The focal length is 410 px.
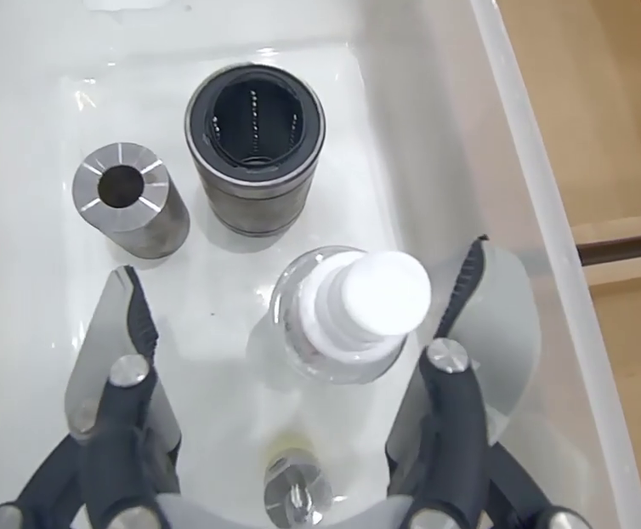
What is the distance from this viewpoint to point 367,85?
23.3 centimetres

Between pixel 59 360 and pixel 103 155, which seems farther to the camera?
pixel 59 360

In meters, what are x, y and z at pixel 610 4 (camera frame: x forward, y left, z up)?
(0.269, -0.199, 0.178)

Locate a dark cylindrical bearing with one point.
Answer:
[253, 155]

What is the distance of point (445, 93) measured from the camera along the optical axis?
0.16 m

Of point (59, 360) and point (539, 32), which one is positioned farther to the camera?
point (539, 32)

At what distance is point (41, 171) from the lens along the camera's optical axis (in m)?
0.20

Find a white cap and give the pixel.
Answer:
(350, 319)

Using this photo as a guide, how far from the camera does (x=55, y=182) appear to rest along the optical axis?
0.20m

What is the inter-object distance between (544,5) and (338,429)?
29.4cm

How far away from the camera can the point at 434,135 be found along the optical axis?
17.8 centimetres

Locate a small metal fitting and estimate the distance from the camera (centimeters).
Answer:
[294,487], 14.4 centimeters

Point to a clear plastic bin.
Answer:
(530,184)

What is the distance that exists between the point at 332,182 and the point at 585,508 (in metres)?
0.17

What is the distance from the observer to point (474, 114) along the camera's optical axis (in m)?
0.15

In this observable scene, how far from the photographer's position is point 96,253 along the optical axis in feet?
0.65

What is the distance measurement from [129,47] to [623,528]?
0.28 metres

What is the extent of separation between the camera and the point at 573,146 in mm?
243

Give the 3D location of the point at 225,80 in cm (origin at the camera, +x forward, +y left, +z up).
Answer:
(14.9, 3.6, 6.9)

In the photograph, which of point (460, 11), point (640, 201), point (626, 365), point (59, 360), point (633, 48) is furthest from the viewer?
point (633, 48)

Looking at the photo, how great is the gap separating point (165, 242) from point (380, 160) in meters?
0.12
